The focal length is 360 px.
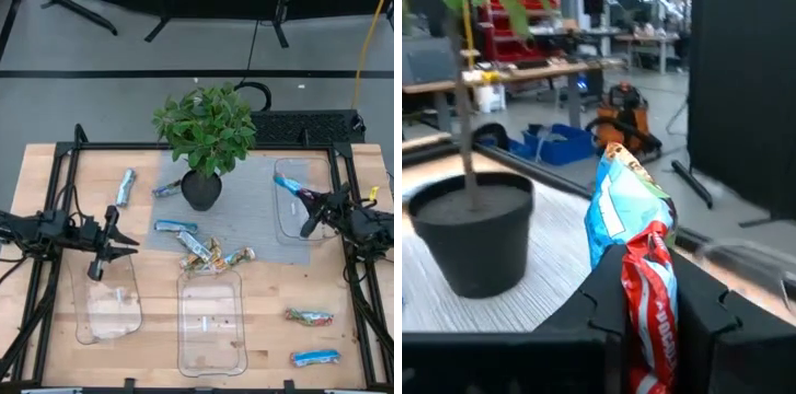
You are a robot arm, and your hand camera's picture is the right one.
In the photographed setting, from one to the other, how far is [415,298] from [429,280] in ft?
0.098

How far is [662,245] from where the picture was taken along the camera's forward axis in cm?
9.3

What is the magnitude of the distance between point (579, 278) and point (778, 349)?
1.293 ft

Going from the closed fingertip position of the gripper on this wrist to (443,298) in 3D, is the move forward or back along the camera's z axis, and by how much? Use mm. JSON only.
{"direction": "forward", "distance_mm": 289}

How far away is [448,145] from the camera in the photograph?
2.669 ft

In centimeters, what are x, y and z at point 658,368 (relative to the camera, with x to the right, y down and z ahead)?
(1.3, 3.7, 7.5)

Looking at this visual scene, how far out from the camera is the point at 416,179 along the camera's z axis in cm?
71.5

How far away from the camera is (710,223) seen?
7.376 feet

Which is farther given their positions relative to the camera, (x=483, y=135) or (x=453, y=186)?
(x=483, y=135)

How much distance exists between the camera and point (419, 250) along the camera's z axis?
481mm

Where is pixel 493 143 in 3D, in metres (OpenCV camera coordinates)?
(-0.249, -0.125, 0.839)

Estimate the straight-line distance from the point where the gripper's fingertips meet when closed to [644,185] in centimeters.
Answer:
2.9

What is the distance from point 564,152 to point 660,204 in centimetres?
304.9

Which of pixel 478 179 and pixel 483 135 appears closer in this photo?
pixel 478 179

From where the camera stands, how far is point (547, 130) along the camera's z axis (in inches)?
129.98

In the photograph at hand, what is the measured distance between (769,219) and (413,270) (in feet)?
7.389

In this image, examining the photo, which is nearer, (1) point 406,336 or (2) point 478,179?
(1) point 406,336

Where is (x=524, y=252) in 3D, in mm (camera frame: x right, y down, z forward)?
(-84, 62, 397)

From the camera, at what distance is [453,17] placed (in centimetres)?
27.5

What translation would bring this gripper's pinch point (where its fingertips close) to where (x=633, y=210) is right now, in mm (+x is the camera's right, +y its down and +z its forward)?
(-1, -14, 10)

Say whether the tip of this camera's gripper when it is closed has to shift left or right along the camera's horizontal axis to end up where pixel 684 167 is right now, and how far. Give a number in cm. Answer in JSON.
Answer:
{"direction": "right", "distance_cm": 72.6}

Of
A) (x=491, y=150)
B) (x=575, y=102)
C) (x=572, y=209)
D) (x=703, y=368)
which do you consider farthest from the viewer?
(x=575, y=102)

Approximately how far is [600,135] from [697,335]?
3.203m

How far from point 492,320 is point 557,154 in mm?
2792

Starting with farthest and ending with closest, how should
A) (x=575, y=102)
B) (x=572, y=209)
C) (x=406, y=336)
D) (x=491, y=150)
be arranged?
(x=575, y=102) > (x=491, y=150) > (x=572, y=209) > (x=406, y=336)

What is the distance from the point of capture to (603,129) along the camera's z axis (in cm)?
318.3

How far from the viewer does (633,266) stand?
80 mm
